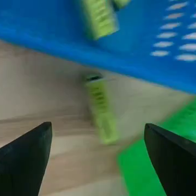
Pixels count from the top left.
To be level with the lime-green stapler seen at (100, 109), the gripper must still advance 4.7 centimeters.
